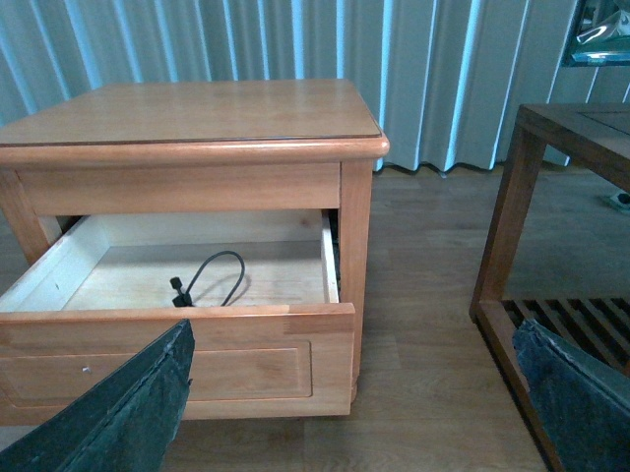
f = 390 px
[request] Of the point at column 330, row 263 and the point at column 614, row 234, which sits deeper in the scene?
[reply] the point at column 614, row 234
[request] Say the depth of the point at column 605, row 24. In meters, please.
[reply] approximately 0.400 m
[request] Order the point at column 510, row 440 and the point at column 3, row 394 by distance to the camera: which is closest?
[reply] the point at column 3, row 394
[request] From where this photo was taken, how far away is the point at column 205, row 18? In meters, please.
[reply] approximately 1.326 m
[request] What's the distance to the point at column 41, row 260 from the camera position? In meters, please.
[reply] approximately 0.463 m
[request] Quick check: how far is the point at column 3, row 394 from the point at column 330, row 263? In meters, please.
[reply] approximately 0.347 m
